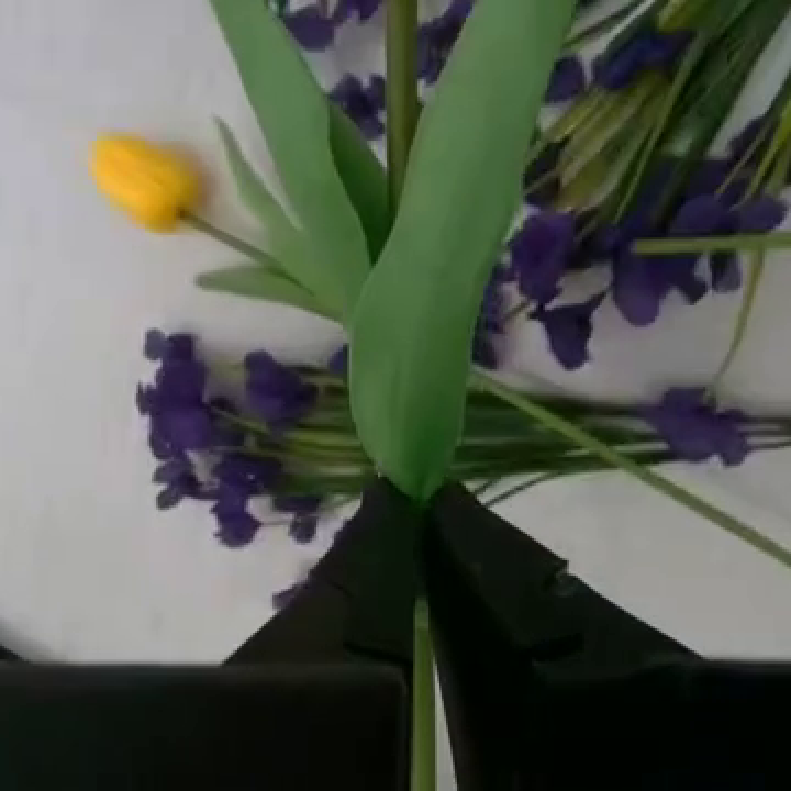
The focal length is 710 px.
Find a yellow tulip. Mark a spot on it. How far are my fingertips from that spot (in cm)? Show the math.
Where the fingertips would meet: at (414, 527), depth ≈ 11.0 cm
Yellow tulip: at (146, 176), depth ≈ 29.2 cm
Ahead = object depth - fingertip depth = 29.2 - 11.0 = 18.2 cm
Right of the fingertips ≈ -9.3 cm
Down from the fingertips ≈ -11.2 cm
Distance = √(ahead² + right² + down²) = √(18.2² + (-9.3)² + (-11.2)²) = 23.3 cm
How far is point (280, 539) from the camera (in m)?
0.328
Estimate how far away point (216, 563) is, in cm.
35.0
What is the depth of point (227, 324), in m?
0.321
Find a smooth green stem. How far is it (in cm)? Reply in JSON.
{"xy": [565, 429], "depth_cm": 25.1}
